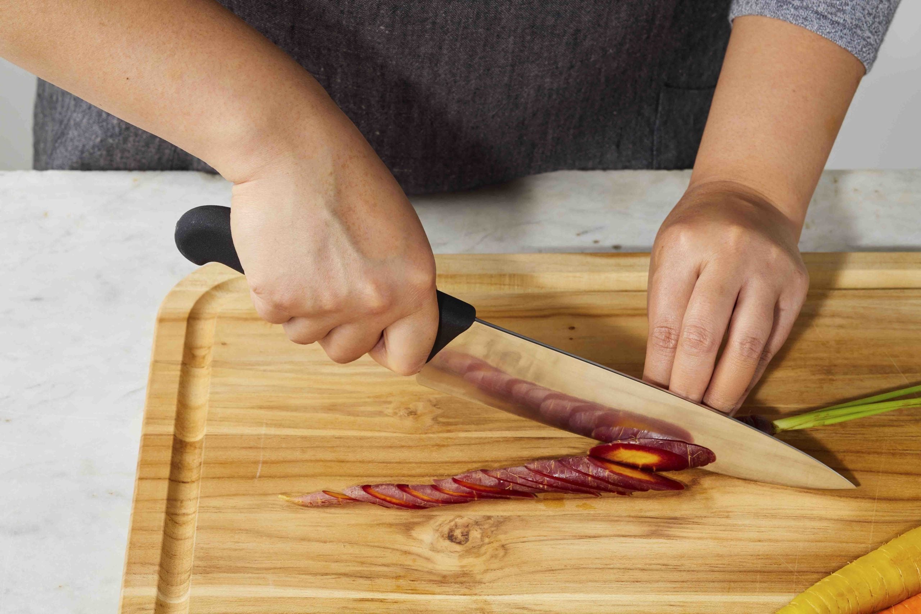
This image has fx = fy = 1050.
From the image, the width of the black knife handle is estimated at 0.027 metres.
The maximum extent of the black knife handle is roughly 0.131 metres.
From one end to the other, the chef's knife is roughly 0.341 metres.
